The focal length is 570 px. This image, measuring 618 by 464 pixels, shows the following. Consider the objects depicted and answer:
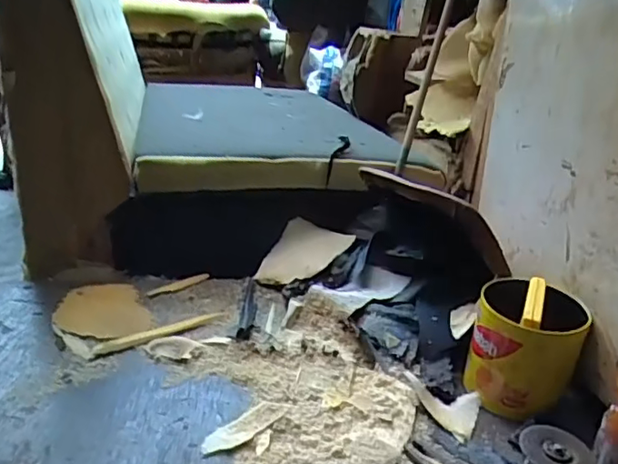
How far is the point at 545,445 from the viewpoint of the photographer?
0.669 m

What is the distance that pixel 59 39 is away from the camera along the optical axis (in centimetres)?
98.0

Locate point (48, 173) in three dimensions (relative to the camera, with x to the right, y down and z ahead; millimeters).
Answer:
(-490, -110, 1078)

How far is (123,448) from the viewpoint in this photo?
736 mm

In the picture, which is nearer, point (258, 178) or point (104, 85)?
point (104, 85)

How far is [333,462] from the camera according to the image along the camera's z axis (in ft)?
2.347

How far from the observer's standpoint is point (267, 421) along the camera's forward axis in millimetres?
782

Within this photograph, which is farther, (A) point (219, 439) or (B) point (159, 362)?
(B) point (159, 362)

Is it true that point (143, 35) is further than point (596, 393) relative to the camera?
Yes

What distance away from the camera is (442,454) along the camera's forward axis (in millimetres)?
755

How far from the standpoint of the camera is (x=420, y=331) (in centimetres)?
94.9

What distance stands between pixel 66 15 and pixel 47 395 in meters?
0.625

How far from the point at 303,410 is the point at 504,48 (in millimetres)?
806

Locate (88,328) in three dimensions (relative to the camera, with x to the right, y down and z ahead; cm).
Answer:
(-36.4, 16.0, 94.5)

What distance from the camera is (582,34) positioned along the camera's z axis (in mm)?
794

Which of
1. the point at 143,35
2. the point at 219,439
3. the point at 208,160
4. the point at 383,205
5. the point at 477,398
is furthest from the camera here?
the point at 143,35

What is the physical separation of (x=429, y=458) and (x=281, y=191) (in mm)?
653

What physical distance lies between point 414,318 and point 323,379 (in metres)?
0.203

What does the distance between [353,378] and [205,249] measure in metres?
0.532

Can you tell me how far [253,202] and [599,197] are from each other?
0.669 meters

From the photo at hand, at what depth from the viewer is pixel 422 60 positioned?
1586mm

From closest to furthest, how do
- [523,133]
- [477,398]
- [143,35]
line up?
1. [477,398]
2. [523,133]
3. [143,35]

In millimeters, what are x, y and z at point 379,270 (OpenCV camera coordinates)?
(135, 74, 1103)
